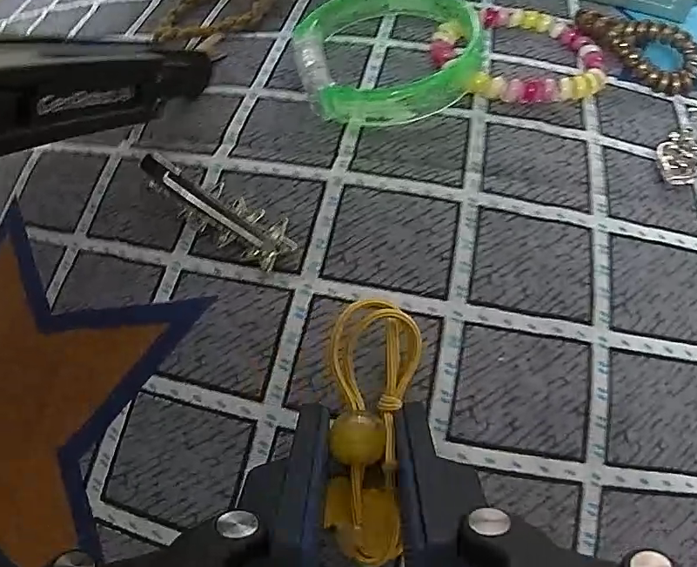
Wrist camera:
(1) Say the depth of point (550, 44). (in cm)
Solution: Roughly 20.3 centimetres.
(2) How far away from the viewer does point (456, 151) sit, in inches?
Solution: Roughly 6.9 inches.
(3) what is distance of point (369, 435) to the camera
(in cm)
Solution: Roughly 10.9 centimetres.
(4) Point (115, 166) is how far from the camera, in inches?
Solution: Roughly 7.2 inches.
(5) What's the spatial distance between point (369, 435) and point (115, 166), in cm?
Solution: Roughly 14.0 centimetres.
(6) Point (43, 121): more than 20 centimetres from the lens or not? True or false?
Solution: False.
